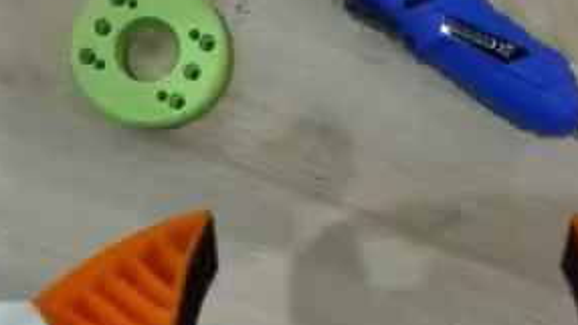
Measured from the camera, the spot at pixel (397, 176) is 439mm away.
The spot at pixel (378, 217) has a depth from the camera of 438mm.
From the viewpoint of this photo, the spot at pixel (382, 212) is 438mm away.
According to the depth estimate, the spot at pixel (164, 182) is 451mm from the camera.
